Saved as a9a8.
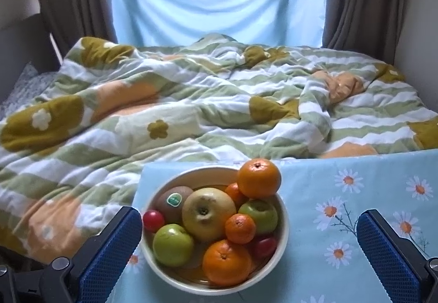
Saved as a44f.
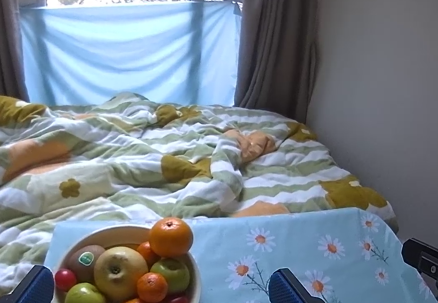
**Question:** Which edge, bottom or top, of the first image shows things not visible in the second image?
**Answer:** bottom

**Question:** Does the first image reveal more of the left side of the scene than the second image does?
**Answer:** yes

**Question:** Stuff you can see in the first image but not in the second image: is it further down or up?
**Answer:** down

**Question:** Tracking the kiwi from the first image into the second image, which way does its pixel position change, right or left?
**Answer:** left

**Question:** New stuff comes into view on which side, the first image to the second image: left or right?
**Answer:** right

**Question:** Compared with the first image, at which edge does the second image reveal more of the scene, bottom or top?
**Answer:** top

